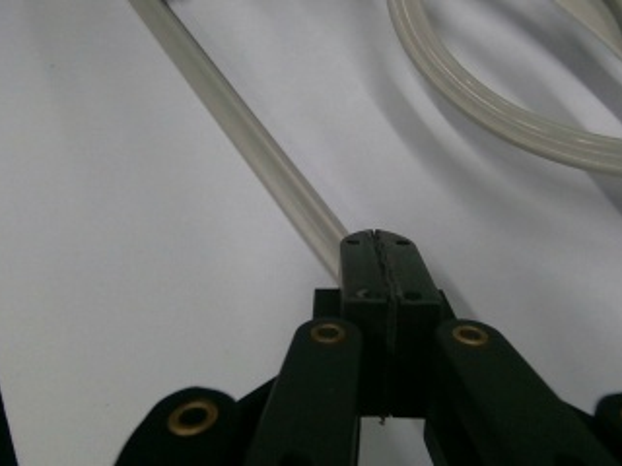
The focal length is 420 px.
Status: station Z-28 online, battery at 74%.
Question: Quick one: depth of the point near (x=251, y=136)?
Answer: Approximately 14.0 centimeters.

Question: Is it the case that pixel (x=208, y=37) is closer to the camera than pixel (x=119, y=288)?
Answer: Nope.

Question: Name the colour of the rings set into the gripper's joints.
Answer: Brass or gold

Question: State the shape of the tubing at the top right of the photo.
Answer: Curved, like an arc

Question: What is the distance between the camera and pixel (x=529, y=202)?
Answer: Approximately 11.7 centimeters.

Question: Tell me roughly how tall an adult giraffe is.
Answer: An adult giraffe is roughly 4.3 to 5.5 metres tall.

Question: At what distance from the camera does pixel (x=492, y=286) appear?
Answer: Approximately 10.9 centimeters.

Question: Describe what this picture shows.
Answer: A black gripper with closed jaws is over a white surface, with a straight length of translucent tubing near its tip and a curved length at the upper right.

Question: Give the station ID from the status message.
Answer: Z-28

